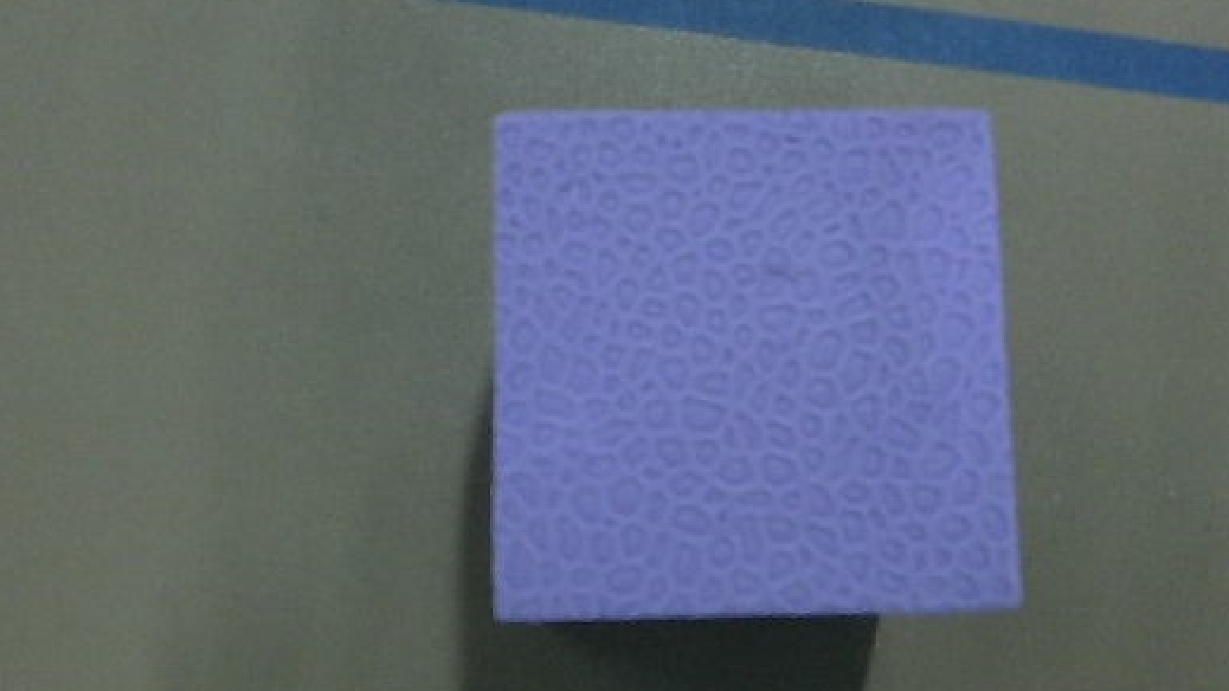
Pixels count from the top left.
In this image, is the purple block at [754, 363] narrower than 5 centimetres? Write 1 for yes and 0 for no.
0

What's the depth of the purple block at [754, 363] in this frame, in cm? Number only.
12.8

